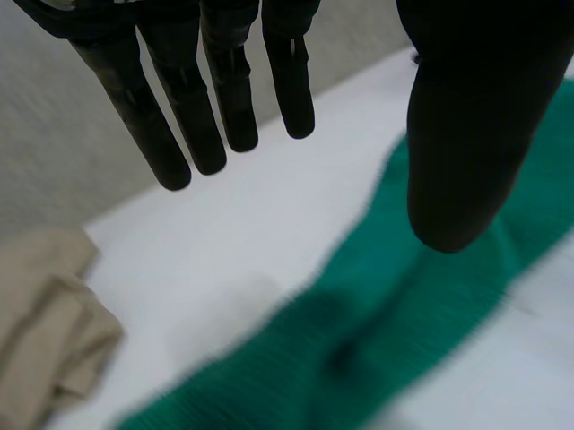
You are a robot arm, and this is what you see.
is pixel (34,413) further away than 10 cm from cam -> Yes
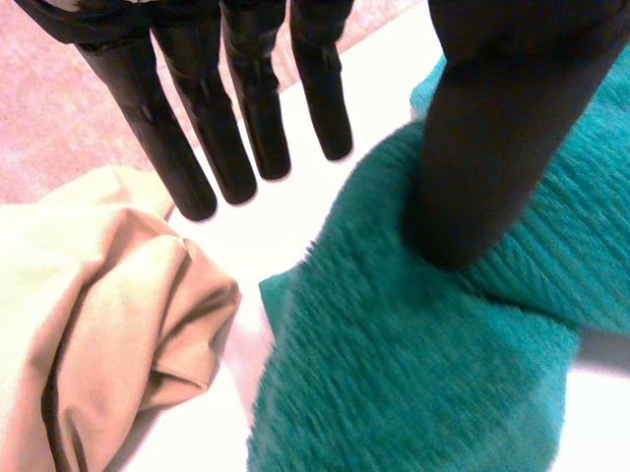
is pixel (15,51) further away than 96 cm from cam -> No
